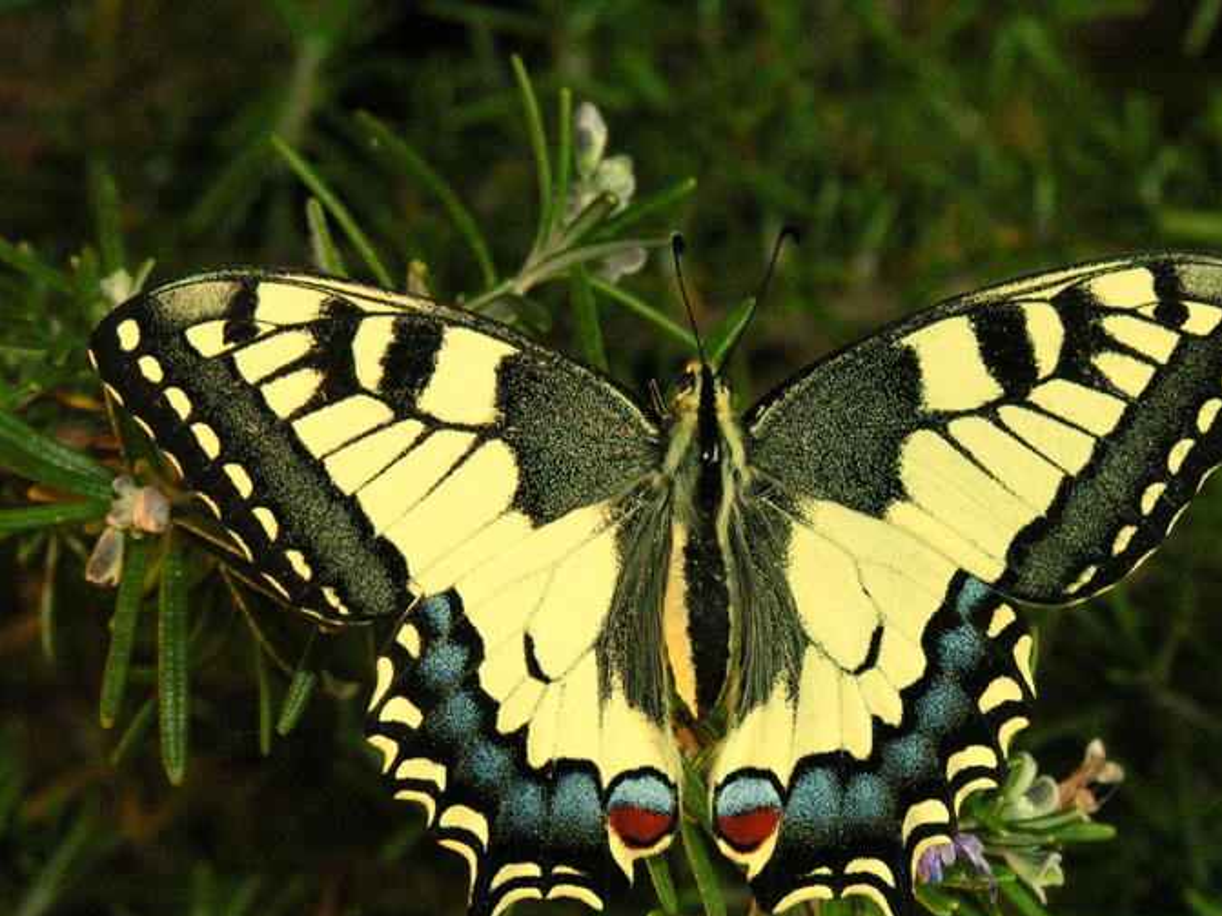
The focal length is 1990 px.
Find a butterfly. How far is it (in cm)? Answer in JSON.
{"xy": [702, 552], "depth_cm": 13.4}
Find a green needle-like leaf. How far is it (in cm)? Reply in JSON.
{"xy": [173, 660], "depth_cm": 11.8}
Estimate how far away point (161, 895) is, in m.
0.17
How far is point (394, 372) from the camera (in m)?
0.12
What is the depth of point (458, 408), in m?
0.13
